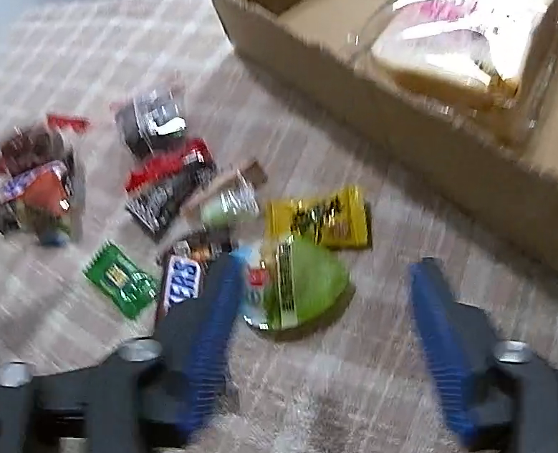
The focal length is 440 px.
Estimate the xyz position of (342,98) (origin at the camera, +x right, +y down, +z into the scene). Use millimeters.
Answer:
(29, -60, 199)

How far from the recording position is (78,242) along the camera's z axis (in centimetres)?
24.6

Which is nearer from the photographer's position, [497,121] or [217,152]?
[497,121]

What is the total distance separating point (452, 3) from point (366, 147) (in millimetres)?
89

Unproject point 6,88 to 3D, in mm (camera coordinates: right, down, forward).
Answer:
(-278, -124, 366)

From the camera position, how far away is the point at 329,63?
17.5cm

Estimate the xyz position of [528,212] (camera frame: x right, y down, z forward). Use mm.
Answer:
(90, -2, 142)

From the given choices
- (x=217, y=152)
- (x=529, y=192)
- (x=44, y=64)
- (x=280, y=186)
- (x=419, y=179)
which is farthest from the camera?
(x=44, y=64)

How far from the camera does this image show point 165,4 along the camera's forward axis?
0.342m

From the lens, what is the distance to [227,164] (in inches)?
9.49

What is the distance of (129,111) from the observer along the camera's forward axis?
24.8 cm

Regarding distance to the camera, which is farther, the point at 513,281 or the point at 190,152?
the point at 190,152

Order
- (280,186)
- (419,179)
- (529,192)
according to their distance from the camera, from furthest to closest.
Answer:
(280,186)
(419,179)
(529,192)

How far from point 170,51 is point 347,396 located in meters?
0.266

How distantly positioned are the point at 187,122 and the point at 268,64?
62 millimetres

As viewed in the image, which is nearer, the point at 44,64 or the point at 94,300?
the point at 94,300

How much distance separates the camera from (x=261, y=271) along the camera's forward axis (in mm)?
184

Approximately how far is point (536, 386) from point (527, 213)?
0.095 metres

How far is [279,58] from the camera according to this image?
225 millimetres

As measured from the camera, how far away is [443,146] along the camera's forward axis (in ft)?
0.507

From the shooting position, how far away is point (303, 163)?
22.7cm

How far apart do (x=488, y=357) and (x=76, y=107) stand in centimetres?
32.7
